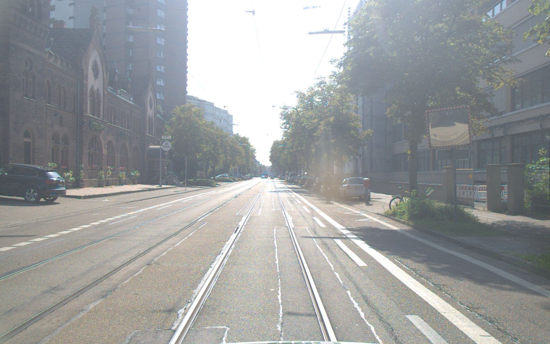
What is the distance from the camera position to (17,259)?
8447 mm

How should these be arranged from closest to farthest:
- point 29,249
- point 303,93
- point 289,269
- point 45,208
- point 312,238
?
point 289,269 < point 29,249 < point 312,238 < point 45,208 < point 303,93

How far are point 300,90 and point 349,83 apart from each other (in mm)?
38433

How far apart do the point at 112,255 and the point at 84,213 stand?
1008 cm

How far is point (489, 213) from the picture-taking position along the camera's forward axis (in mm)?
18534

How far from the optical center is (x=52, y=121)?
100.0ft

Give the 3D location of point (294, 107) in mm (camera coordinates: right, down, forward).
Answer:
(1895, -7399, 58585)

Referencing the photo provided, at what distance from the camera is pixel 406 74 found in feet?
58.1

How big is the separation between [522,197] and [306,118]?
38091 mm

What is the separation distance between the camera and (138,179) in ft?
164

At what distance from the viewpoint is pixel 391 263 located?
818 centimetres

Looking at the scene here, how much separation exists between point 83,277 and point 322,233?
22.3 feet

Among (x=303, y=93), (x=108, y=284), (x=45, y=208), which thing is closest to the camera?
(x=108, y=284)

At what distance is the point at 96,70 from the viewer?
1486 inches

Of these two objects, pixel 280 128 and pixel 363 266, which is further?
pixel 280 128

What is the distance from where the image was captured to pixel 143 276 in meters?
6.93

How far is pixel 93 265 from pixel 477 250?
25.9 feet

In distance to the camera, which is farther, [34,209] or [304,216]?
[34,209]

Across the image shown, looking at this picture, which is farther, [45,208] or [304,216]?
[45,208]

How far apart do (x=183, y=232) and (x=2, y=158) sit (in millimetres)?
18208

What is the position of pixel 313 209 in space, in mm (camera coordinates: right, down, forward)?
(1508, 1713, 20621)

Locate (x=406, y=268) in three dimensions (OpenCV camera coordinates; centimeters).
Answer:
(217, 161, 792)

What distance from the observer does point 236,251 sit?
30.7 ft
